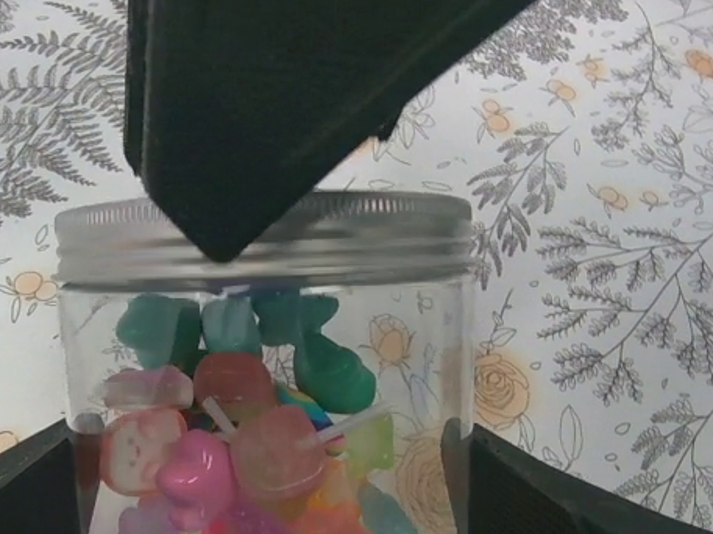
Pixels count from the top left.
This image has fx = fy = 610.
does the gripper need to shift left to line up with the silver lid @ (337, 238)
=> no
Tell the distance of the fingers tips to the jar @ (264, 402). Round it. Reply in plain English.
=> Measured at the fingertips, my distance to the jar @ (264, 402) is 2 inches.
